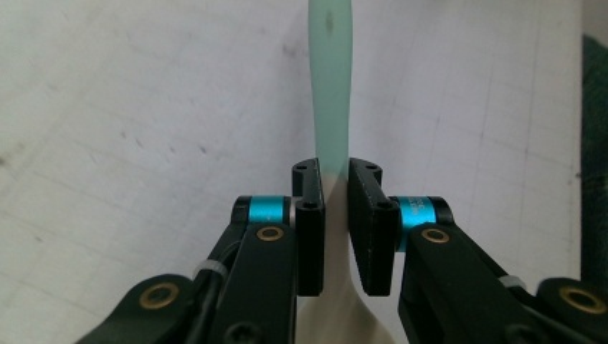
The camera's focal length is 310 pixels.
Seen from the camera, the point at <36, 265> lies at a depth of 5 inches.
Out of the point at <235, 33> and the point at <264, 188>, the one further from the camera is the point at <235, 33>.
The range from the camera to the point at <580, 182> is 6 inches.
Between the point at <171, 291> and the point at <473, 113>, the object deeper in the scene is the point at <473, 113>.
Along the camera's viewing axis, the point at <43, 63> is 6 inches out.
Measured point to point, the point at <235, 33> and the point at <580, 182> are 8 inches apart.
